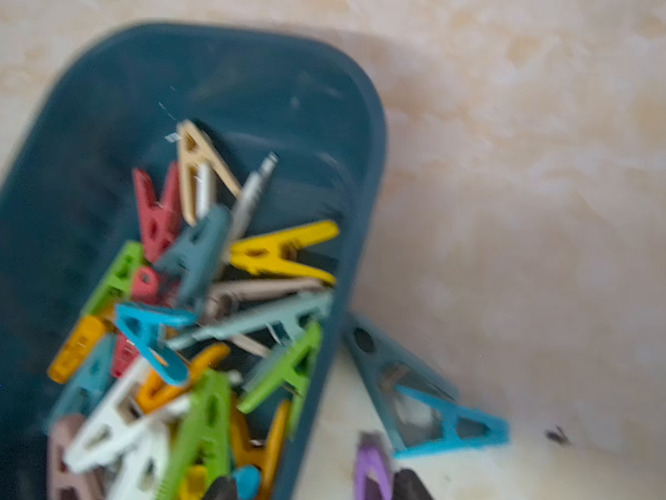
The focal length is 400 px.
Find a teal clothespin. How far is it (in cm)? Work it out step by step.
Pixel: (390, 367)
Endpoints: (387, 435), (434, 371)
Span in the image = sqrt((434 - 387)^2 + (435 - 371)^2) = 79 px
Physical span: about 3.3 cm
Depth = focal length * physical span / span in the image = 400 * 3.3 / 79 = 16.7 cm
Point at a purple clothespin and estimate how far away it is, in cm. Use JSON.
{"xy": [371, 485], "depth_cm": 17.3}
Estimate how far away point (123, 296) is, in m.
0.215
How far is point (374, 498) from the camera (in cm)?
17.1
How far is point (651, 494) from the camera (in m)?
0.157
